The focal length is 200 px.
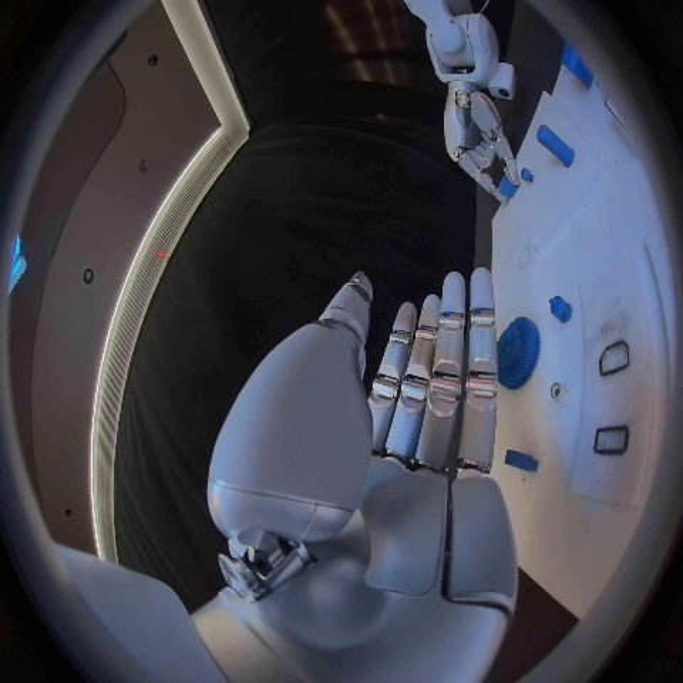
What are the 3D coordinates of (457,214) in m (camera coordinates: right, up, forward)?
(0.431, 0.400, 0.609)

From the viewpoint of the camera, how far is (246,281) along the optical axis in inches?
26.26

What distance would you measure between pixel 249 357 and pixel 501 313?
675mm

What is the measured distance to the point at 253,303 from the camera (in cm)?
64.6

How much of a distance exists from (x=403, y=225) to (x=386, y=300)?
0.247 metres

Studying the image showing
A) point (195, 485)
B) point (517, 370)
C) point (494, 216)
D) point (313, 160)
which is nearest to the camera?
point (517, 370)

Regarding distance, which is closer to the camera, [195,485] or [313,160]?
[195,485]

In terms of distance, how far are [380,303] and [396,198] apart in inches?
14.19

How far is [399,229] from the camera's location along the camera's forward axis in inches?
24.71

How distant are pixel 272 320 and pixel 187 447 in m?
0.555

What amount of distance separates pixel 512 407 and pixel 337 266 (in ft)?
1.907

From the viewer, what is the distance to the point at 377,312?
59.2cm

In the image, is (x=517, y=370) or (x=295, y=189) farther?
(x=295, y=189)

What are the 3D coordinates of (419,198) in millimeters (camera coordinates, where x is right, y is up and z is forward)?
(285, 450, 638)

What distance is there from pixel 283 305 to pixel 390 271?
366mm

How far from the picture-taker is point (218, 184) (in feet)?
2.709

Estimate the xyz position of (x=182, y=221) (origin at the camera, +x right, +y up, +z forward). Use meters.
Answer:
(-0.903, 0.546, 0.765)

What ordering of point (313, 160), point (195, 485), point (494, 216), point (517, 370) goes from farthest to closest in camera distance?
point (313, 160)
point (195, 485)
point (494, 216)
point (517, 370)

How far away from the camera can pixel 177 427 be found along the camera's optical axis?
0.597m

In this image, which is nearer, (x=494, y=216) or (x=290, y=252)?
(x=494, y=216)

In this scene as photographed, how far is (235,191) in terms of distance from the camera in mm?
781

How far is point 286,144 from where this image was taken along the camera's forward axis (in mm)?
795

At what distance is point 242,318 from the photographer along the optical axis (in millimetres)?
643
